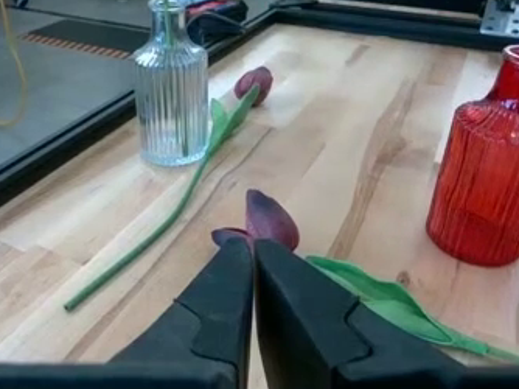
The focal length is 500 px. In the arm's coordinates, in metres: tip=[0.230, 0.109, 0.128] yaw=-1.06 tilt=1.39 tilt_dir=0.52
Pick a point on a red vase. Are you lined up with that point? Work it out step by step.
Red vase: at (498, 175)
Spot straight below the gripper: below the picture
Gap right in the picture ≈ 0.153 m
Gap up in the picture ≈ 0.161 m
Picture right, in the arm's axes = (cos(yaw), sin(yaw)) = (cos(-1.06), sin(-1.06)) = (0.489, -0.872)
Picture up, in the arm's axes = (-sin(yaw), cos(yaw)) = (0.872, 0.489)
Move = gap right × picture right + gap up × picture up = 0.153 × (0.489, -0.872) + 0.161 × (0.872, 0.489) = (0.215, -0.055) m
Goal = tip + move = (0.230, 0.109) + (0.215, -0.055) = (0.445, 0.054) m
Length of the move = √(0.215² + (-0.055)²) = 0.222 m
Lined up (within 0.02 m)? 0.222 ≥ 0.02, so no
